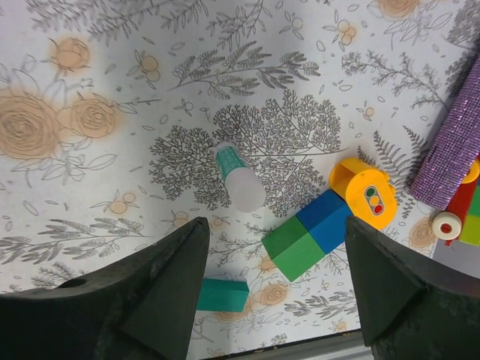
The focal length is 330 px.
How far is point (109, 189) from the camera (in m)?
0.23
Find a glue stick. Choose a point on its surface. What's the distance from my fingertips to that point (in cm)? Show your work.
Where the fingertips would meet: at (275, 223), depth ≈ 14.9 cm
Glue stick: at (244, 187), depth ≈ 18.2 cm
Ahead = object depth - fingertip depth = 18.2 - 14.9 = 3.3 cm
Right of the fingertips ≈ -1.7 cm
Down from the fingertips ≈ -1.6 cm
Straight-line distance = √(ahead² + right² + down²) = √(3.3² + (-1.7)² + (-1.6)²) = 4.0 cm
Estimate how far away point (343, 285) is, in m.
0.34
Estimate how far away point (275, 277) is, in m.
0.31
